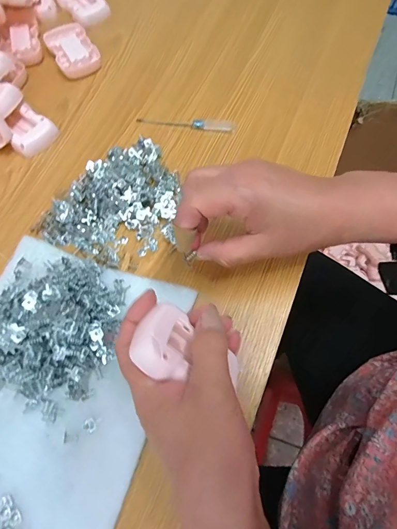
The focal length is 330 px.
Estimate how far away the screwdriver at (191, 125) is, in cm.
39.6
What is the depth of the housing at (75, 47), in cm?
44.8
